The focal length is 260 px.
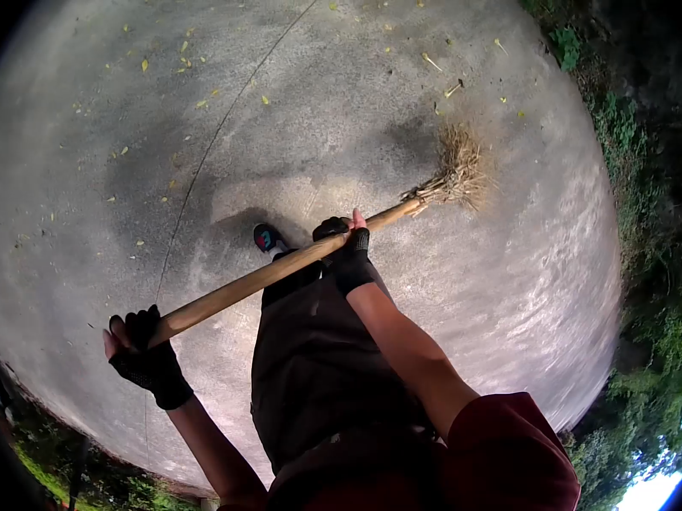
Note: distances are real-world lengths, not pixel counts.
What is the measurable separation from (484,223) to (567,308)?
2.110 meters

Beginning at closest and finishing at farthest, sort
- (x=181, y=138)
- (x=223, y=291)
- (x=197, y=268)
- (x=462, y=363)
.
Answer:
(x=223, y=291) < (x=181, y=138) < (x=197, y=268) < (x=462, y=363)

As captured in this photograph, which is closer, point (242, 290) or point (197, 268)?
point (242, 290)

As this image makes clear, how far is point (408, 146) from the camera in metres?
1.122

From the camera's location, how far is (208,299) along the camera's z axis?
1.068 feet

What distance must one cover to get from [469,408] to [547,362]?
12.208 feet

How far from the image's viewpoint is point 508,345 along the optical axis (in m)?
1.948

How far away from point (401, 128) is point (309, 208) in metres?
0.564

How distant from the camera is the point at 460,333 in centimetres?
169.9

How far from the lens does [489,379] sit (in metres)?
2.133

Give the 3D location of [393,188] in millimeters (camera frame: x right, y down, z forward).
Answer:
(241, -310, 1177)

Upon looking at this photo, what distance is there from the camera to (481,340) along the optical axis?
1.804m

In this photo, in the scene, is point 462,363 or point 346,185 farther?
point 462,363

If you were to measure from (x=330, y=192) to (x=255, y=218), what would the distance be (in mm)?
347

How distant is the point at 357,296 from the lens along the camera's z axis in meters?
0.438

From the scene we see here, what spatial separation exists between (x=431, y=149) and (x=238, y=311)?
1243mm

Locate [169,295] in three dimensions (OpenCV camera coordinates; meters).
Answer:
(-0.862, 0.205, 1.102)

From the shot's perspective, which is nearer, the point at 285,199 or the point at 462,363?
the point at 285,199

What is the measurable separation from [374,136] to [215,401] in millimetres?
1800

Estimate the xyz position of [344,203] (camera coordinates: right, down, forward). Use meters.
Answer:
(0.017, -0.232, 1.154)

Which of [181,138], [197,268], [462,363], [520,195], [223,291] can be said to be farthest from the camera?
[462,363]

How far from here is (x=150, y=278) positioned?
1.050 metres

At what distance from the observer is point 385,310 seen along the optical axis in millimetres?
414
